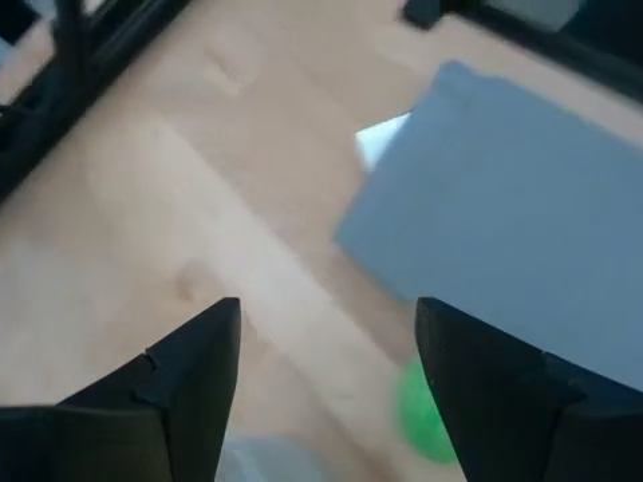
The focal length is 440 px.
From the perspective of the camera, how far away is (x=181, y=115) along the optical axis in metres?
0.339

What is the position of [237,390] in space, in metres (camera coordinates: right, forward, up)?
(-0.050, 0.252, -0.088)

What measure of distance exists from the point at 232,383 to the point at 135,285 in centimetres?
23.4

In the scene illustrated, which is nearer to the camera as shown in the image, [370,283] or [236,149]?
[370,283]

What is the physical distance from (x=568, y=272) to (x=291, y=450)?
16.3 centimetres

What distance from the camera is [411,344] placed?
0.747 ft

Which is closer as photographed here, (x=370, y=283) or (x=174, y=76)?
(x=370, y=283)

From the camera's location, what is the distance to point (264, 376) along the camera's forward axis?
0.249 m

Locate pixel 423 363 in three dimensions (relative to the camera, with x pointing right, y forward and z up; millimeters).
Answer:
(24, 102, -29)

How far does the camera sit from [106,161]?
1.155ft

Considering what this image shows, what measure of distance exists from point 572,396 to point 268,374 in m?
0.205

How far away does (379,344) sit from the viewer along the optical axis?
0.234 m

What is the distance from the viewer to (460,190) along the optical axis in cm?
23.3

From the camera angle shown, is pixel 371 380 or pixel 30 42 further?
pixel 30 42

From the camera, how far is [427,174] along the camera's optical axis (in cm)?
24.1

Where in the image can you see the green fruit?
[426,410]

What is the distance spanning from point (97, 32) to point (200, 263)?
0.259m

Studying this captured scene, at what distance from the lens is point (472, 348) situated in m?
0.082
